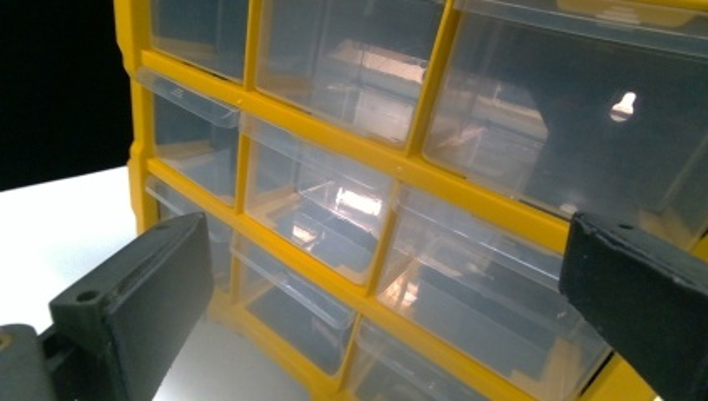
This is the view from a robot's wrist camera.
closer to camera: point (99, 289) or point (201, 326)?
Point (99, 289) is in front.

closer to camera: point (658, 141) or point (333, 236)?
Point (658, 141) is in front.

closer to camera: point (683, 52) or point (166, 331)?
Point (166, 331) is in front.

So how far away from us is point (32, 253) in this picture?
Roughly 35.9 cm from the viewpoint.

